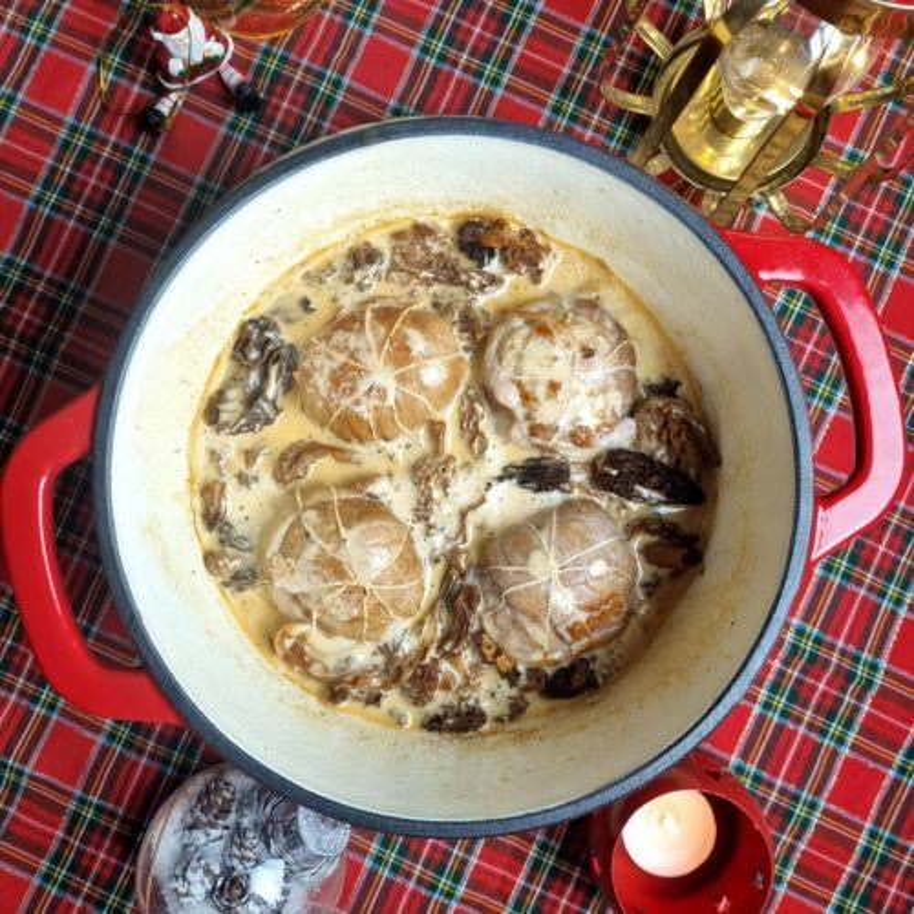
lens-to-lit tealight candle distance ... 702 mm
lens-to-white enamel rim located at x=680, y=651 distance ... 699 mm
the pot rim located at x=459, y=132 depth estimate ... 625 mm
